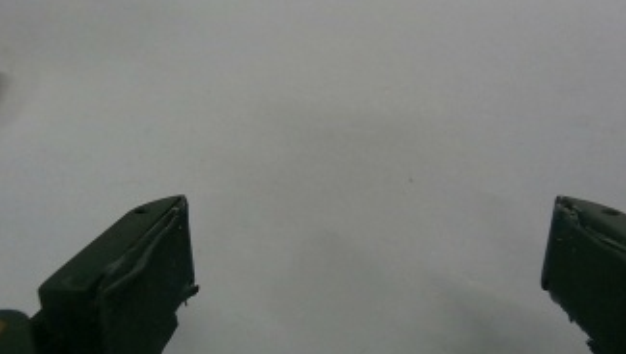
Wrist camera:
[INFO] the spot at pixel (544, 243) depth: 131 millimetres.
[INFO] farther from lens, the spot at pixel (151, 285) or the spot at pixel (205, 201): The spot at pixel (205, 201).
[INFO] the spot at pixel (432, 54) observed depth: 181 millimetres.
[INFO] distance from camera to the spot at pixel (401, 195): 143 millimetres.
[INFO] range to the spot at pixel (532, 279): 124 millimetres.
